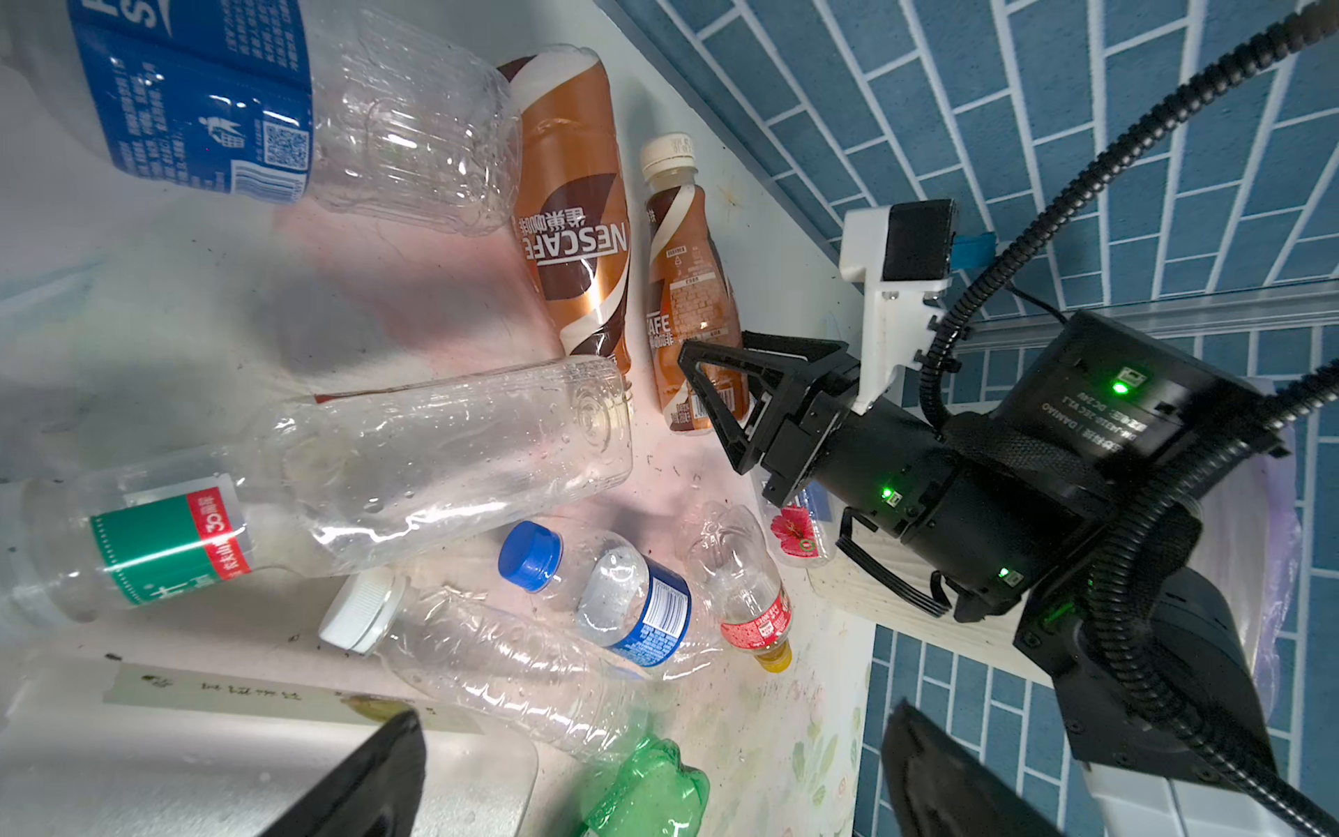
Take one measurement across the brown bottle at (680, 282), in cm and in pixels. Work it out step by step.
Physical span ≈ 4.4 cm
Opposite edges: (648, 288), (724, 275)
Apparent span = √((724 - 648)² + (288 - 275)²) = 77 px
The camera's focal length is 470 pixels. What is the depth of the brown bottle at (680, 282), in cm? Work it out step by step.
Depth = focal length × physical span / apparent span = 470 × 4.4 / 77 = 26.9 cm
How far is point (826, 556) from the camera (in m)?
0.421
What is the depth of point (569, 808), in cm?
30.3
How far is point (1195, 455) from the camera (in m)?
0.150
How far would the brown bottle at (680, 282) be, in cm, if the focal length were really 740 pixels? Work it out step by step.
Depth = focal length × physical span / apparent span = 740 × 4.4 / 77 = 42.3 cm
